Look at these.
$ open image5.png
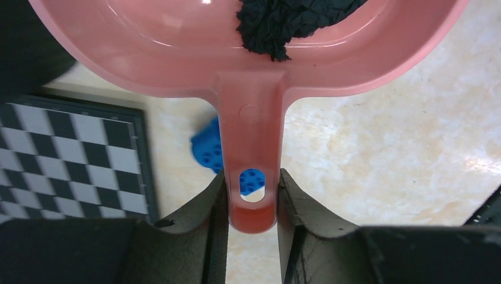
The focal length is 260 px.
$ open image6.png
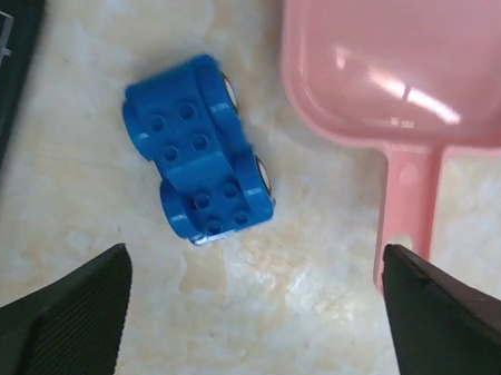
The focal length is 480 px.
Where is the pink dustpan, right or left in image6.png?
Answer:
right
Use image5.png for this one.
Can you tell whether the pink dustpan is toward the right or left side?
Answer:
left
